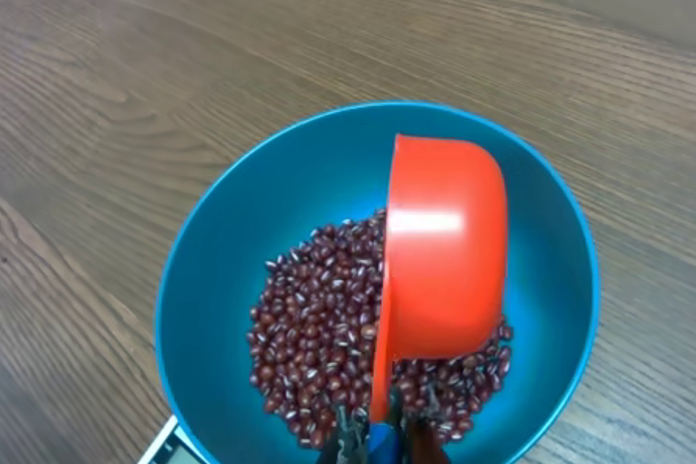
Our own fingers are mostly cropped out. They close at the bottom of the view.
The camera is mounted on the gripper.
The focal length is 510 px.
planar gripper move to the blue bowl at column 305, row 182 = left by 4.6 cm / up by 0.1 cm
viewer distance to the blue bowl = 24.9 cm
